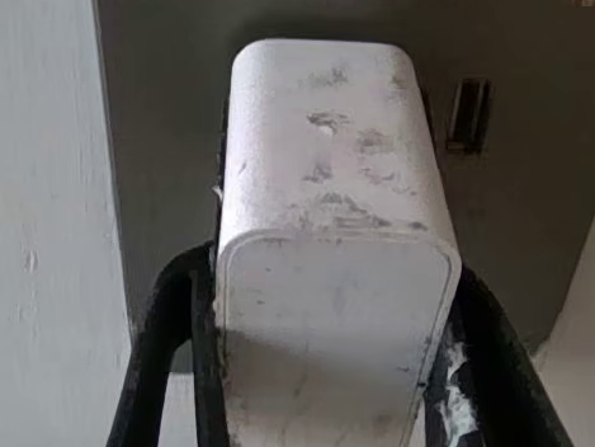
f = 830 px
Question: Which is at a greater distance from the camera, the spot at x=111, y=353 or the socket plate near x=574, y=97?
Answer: The spot at x=111, y=353

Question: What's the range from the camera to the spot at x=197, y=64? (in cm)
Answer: Approximately 14.4 centimeters

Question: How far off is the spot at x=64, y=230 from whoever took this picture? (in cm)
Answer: Approximately 17.3 centimeters

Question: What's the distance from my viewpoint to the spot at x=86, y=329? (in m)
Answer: Approximately 0.189 meters

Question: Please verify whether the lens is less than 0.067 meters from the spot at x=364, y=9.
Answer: No

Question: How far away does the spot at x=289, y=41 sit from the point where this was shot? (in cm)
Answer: Approximately 13.9 centimeters

